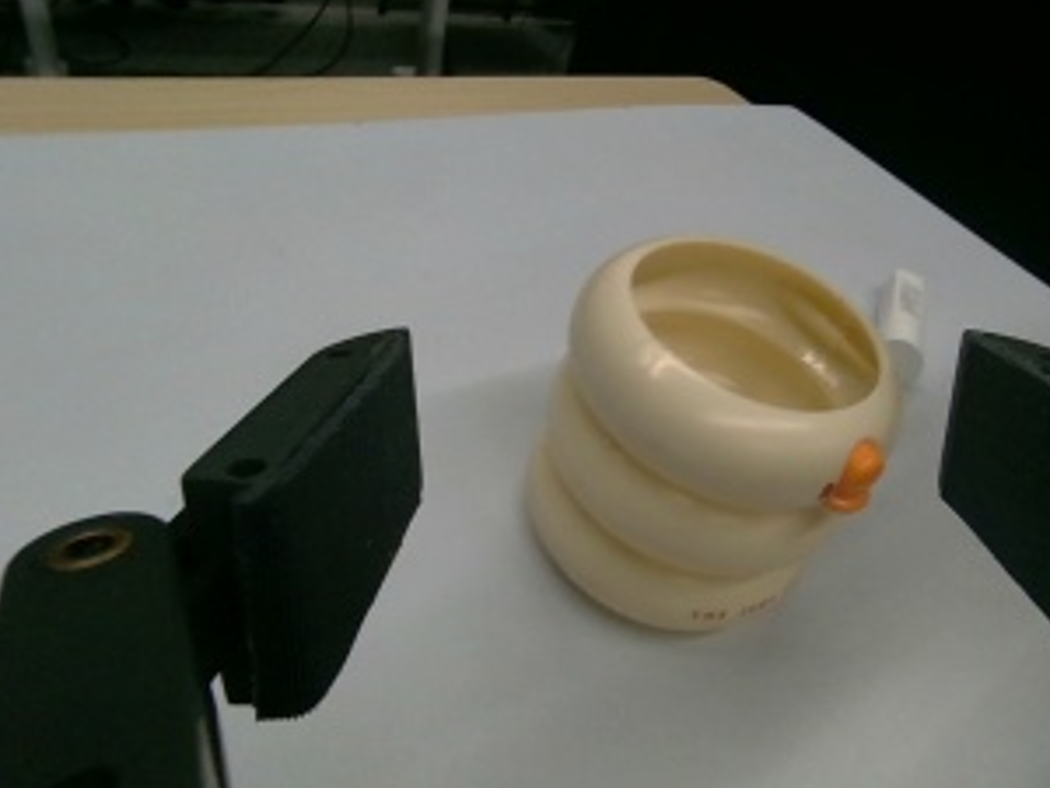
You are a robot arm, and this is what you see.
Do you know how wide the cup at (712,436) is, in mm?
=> 97 mm
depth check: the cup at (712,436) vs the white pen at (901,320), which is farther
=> I'd go with the white pen.
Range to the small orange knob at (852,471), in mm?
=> It's roughly 199 mm from the lens.
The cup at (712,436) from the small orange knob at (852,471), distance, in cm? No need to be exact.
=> That's roughly 4 cm.
